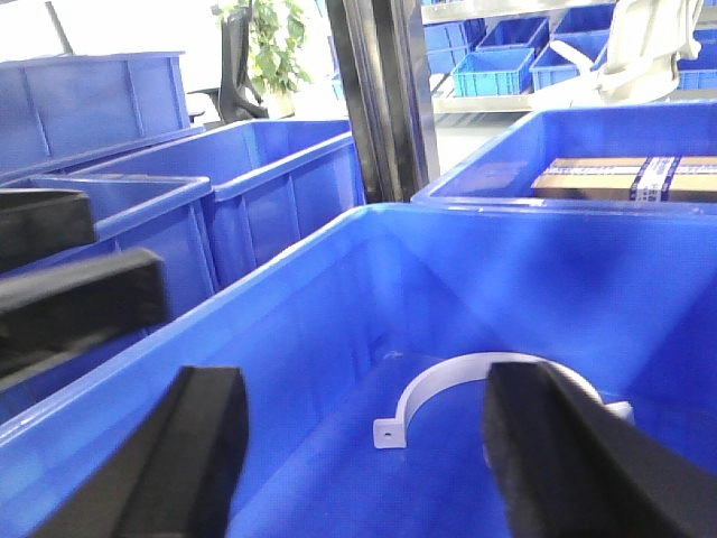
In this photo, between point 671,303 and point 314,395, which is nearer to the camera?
point 671,303

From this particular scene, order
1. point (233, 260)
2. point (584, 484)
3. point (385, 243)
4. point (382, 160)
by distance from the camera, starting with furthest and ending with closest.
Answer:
point (382, 160), point (233, 260), point (385, 243), point (584, 484)

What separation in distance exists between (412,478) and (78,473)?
23.2cm

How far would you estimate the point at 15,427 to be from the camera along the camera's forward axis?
0.27 m

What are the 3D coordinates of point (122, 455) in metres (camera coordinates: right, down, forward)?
(-0.036, 0.031, 0.085)

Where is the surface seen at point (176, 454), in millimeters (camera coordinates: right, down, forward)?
(-28, 31, 85)

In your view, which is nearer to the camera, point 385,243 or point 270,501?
point 270,501

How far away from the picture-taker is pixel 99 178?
72.8 cm

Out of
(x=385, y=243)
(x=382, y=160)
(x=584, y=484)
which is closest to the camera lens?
(x=584, y=484)

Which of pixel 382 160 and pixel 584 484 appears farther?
pixel 382 160

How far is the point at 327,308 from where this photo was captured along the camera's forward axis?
48.0 centimetres

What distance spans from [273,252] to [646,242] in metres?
0.47

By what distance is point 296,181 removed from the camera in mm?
769

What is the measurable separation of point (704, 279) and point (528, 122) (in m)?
0.46

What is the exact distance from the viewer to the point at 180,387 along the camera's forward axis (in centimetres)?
10.3

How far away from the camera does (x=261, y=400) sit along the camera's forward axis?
0.42 metres

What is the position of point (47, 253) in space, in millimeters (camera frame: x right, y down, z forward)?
(-125, 1, 225)

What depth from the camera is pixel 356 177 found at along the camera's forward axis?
2.970 ft

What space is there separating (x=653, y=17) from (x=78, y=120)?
72.67 inches

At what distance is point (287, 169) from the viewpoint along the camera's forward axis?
2.436 feet

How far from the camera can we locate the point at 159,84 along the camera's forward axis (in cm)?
111.0

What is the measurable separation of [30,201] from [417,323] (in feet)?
1.28

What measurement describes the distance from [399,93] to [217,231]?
310 mm
